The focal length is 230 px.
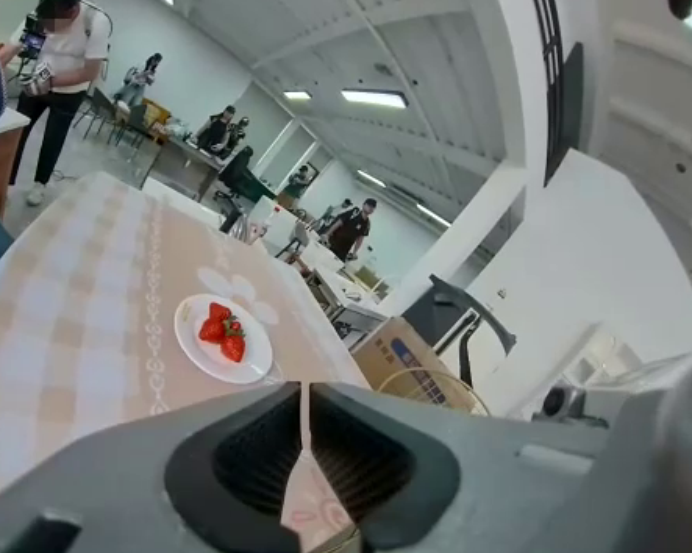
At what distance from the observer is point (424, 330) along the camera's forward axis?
59.73 inches

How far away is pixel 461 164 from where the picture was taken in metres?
2.815

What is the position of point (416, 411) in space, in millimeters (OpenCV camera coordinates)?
(26, 47, 77)

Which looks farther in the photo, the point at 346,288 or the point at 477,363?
the point at 346,288

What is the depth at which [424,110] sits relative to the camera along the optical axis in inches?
100.50

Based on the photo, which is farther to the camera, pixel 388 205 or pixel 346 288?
pixel 388 205

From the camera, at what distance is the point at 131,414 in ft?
0.444

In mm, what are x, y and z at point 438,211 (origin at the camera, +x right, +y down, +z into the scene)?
(1846, -1265, 4544)

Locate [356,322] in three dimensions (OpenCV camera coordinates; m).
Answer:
(0.091, 0.367, 1.877)

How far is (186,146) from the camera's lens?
7.149 ft

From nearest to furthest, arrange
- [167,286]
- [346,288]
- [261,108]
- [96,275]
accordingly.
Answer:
[96,275], [167,286], [346,288], [261,108]

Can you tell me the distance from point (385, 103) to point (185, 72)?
12.986 feet

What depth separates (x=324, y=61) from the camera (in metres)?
2.737

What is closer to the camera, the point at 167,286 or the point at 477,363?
the point at 167,286

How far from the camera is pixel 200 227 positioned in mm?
489

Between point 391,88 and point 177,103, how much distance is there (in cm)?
395.6

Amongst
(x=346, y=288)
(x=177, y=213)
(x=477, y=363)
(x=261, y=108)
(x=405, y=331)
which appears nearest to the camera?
(x=177, y=213)

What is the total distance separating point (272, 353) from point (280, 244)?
11.813 feet

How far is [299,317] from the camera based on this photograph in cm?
52.4

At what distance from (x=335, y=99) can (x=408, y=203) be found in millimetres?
2501

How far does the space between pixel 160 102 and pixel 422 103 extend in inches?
180.81

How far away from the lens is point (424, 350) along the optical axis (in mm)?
1173

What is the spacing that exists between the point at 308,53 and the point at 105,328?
4.241 m
